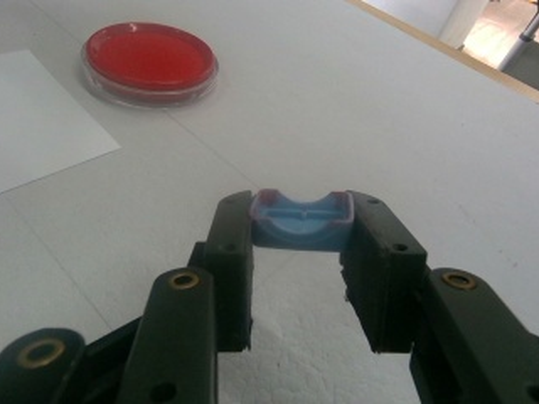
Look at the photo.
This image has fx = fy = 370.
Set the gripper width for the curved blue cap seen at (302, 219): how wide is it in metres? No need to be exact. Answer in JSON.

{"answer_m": 0.01}

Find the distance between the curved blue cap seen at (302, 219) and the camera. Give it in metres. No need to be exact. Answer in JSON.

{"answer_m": 0.08}

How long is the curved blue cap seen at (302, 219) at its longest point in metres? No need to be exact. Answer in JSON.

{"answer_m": 0.02}

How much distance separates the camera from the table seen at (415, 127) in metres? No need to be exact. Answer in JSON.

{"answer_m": 0.26}

